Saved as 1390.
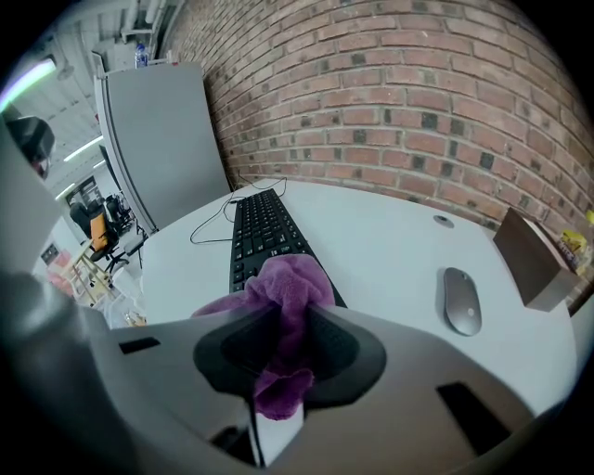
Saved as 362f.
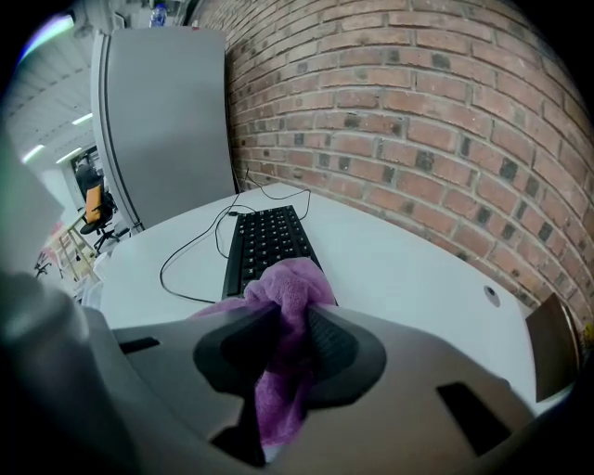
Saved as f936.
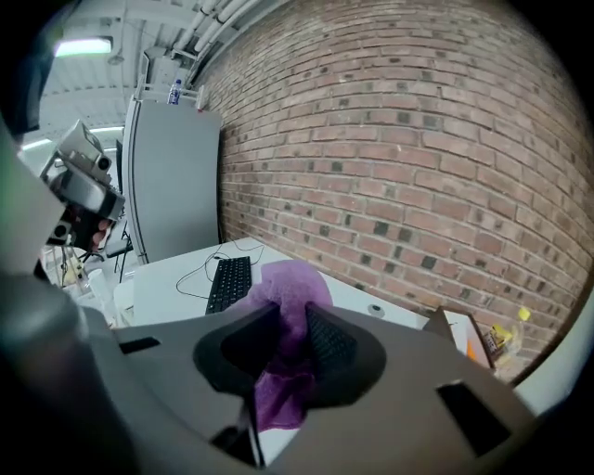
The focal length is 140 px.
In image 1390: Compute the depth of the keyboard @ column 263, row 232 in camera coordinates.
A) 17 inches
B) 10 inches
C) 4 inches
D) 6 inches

B

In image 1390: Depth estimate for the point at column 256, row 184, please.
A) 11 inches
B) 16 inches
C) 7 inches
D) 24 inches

D

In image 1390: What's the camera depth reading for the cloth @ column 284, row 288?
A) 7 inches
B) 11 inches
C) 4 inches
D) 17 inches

C

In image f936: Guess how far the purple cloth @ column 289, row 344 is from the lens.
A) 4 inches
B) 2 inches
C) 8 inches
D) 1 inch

A

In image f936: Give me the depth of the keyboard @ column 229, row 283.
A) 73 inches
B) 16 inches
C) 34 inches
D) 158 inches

B

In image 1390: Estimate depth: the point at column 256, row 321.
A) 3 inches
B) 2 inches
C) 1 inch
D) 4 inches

A

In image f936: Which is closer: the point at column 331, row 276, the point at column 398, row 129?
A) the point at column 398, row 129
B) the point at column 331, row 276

A

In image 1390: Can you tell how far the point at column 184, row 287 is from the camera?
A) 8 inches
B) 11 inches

A

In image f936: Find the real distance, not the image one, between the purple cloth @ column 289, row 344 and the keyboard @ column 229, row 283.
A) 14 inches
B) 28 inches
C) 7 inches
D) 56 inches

A

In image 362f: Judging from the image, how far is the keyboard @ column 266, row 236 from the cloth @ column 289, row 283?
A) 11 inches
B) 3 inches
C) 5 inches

C

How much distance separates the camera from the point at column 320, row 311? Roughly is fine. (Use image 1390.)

3 inches

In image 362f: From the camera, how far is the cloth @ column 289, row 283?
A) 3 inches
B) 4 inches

B

